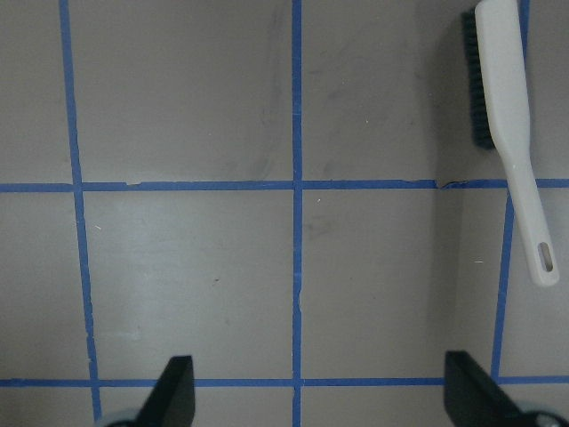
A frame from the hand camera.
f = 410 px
- do i go right to grab the brush @ column 491, row 26?
A. No B. Yes
- B
- Estimate depth: the brush @ column 491, row 26.
A. 38.2 centimeters B. 27.0 centimeters C. 54.2 centimeters D. 76.9 centimeters
- A
